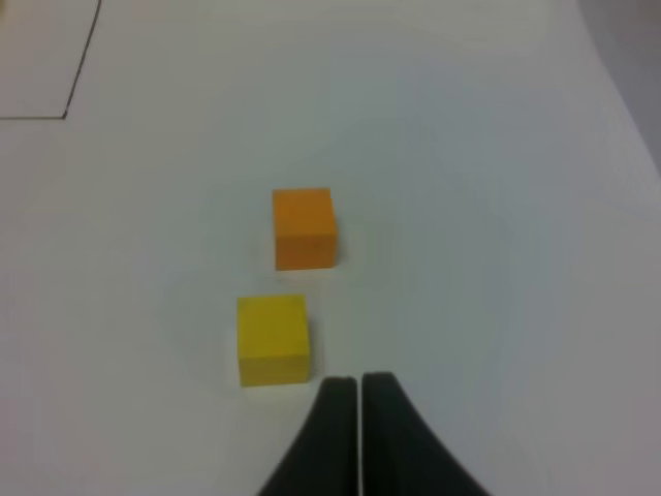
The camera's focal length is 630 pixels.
* **more distant of point (76, 235) / point (525, 69):** point (525, 69)
* **point (379, 361) or point (489, 62) in front:** point (379, 361)
* **point (1, 54) depth from viewpoint (inches):** 21.8
* **point (76, 235) distance from point (196, 145) (inches):** 4.7
* **distance point (489, 62) to point (571, 481) (inches):** 15.8
* **point (571, 481) vs point (196, 145) nearer:** point (571, 481)
* **point (1, 54) → point (379, 361) length (inches):** 16.8
